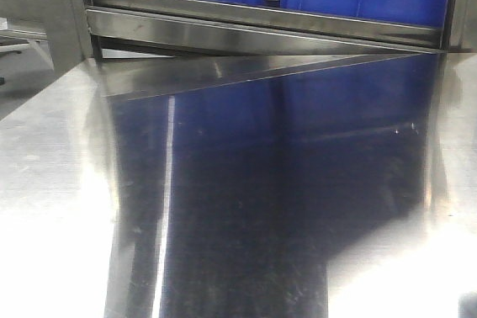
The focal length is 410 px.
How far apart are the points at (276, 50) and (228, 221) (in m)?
0.422
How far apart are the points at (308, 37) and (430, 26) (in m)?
0.218
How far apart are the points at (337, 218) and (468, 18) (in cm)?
48.0
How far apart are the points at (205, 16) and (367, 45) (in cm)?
27.4
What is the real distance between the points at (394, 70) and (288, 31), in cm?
20.8
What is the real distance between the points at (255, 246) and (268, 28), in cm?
48.5
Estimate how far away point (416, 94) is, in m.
0.765
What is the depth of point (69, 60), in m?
0.656
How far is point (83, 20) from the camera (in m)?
0.647
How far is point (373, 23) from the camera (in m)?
0.701
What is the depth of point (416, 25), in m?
0.719
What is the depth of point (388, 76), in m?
0.756
